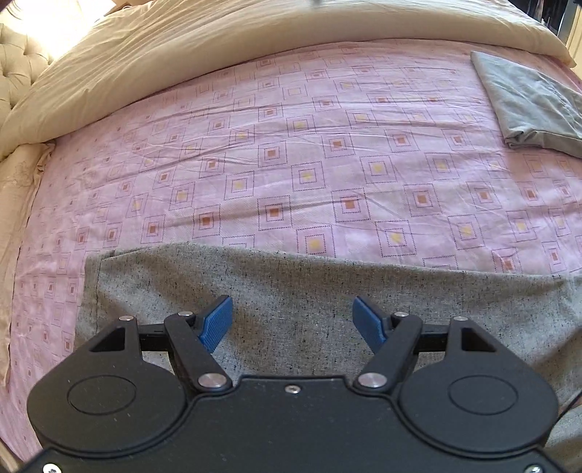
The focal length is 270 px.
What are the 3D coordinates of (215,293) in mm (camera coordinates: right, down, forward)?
(-77, 55, 259)

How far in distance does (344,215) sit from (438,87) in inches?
11.41

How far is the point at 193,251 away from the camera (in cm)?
28.0

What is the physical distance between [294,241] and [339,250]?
0.048 meters

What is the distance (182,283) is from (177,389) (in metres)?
0.231

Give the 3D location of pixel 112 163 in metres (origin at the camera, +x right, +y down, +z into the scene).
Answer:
(-0.340, -0.139, 0.417)

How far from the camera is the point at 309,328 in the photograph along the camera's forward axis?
24.0 cm

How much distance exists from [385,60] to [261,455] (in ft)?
1.749

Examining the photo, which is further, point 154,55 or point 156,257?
point 154,55

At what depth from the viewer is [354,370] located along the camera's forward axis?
217 mm

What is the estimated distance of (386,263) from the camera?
251mm

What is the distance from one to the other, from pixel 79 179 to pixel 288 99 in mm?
450

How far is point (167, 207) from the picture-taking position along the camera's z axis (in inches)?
13.29

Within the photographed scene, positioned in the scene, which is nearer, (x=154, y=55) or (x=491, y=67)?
(x=491, y=67)

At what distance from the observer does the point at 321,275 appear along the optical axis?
0.255m

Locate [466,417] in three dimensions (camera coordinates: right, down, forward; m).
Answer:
(0.038, 0.040, 0.041)

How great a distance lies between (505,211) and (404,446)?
317 mm

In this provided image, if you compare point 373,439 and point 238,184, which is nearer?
point 373,439

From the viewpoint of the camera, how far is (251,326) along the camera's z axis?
0.807 ft

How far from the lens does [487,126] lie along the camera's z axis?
0.973 feet

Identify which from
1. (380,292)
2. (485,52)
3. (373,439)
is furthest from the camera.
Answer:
(485,52)

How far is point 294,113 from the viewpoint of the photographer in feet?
1.191

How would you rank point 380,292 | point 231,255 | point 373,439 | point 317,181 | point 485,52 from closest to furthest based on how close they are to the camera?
point 373,439 → point 380,292 → point 231,255 → point 317,181 → point 485,52
